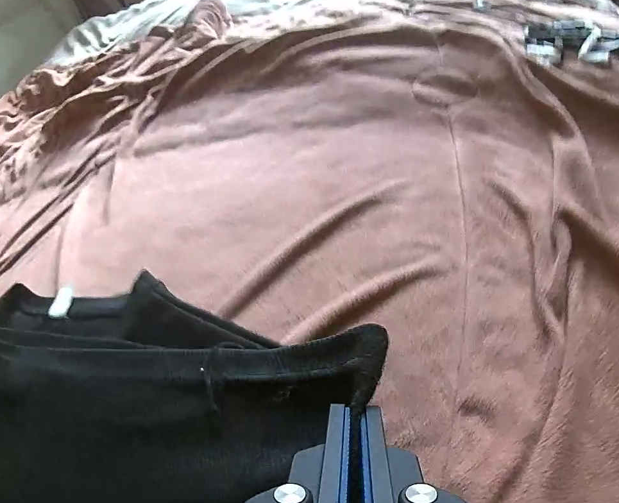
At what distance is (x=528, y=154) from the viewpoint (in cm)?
23.4

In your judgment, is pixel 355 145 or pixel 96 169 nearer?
pixel 355 145

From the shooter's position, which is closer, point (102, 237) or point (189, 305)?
point (189, 305)

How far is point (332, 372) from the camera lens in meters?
0.150

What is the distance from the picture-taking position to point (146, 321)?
8.34 inches

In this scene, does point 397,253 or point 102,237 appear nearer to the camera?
point 397,253

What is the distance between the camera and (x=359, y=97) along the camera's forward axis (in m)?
0.324

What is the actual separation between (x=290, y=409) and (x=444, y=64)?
31.3cm

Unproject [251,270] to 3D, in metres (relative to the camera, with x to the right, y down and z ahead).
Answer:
(-0.033, 0.010, 0.227)

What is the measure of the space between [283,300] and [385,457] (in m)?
0.125

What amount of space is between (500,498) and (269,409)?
9.7 centimetres

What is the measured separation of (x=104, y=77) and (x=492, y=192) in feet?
2.407

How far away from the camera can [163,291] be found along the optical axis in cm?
22.4

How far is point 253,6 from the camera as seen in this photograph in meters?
0.663

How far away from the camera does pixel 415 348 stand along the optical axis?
166 mm

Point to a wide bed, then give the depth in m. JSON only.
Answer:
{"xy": [487, 269], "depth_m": 0.184}

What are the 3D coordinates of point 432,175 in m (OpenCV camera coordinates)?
(0.075, -0.049, 0.241)

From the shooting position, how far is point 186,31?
59.4cm
